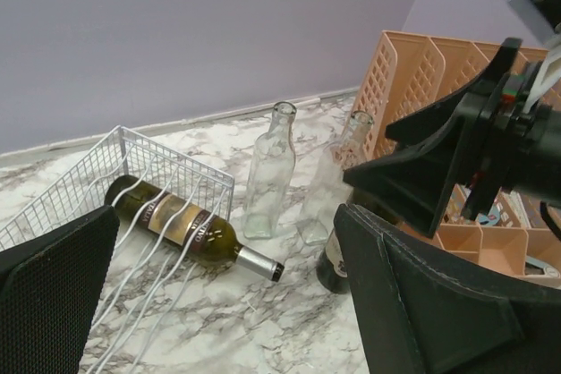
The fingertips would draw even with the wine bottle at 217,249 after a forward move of 18.8 cm.
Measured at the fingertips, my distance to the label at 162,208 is 44.4 cm.
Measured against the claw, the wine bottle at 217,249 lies left.
